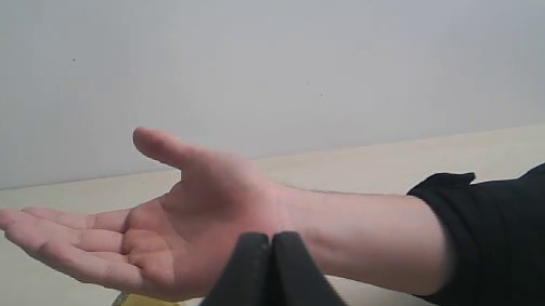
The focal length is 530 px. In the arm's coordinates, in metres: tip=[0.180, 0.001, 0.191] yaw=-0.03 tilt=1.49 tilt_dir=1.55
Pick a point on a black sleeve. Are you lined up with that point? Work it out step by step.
Black sleeve: pixel (523, 237)
Spot straight below the gripper: below the image
Error right in the image ≈ 0.131 m
Error up in the image ≈ 0.153 m
Image right, in the arm's axes = (cos(yaw), sin(yaw)) = (cos(-0.03), sin(-0.03)) = (1.000, -0.030)
Image up, in the arm's axes = (-sin(yaw), cos(yaw)) = (0.030, 1.000)
Move = error right * image right + error up * image up = 0.131 * (1.000, -0.030) + 0.153 * (0.030, 1.000) = (0.136, 0.149) m
Target = tip + move = (0.180, 0.001) + (0.136, 0.149) = (0.316, 0.150) m
Length of the move = sqrt(0.136^2 + 0.149^2) = 0.202 m
Lined up (within 0.02 m)? 0.202 >= 0.02, so no
